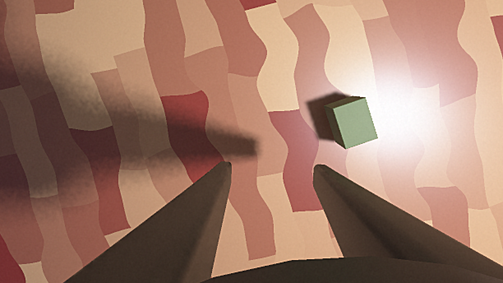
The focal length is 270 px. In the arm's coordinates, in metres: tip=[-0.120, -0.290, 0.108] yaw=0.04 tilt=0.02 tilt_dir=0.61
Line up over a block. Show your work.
Block: at (351, 122)
Where the gripper would land: (267, 151)
Gap right in the picture ~ 0.054 m
Gap up in the picture ~ 0.027 m
Picture right, in the arm's axes = (cos(yaw), sin(yaw)) = (cos(0.04), sin(0.04)) = (0.999, 0.040)
Picture up, in the arm's axes = (-sin(yaw), cos(yaw)) = (-0.040, 0.999)
Move = gap right * picture right + gap up * picture up = 0.054 * (0.999, 0.040) + 0.027 * (-0.040, 0.999) = (0.053, 0.029) m
New position = tip + move = (-0.120, -0.290) + (0.053, 0.029) = (-0.067, -0.261) m
Distance to move = sqrt(0.053**2 + 0.029**2) = 0.060 m
Lined up before moving (within 0.02 m)? 0.060 >= 0.02, so no
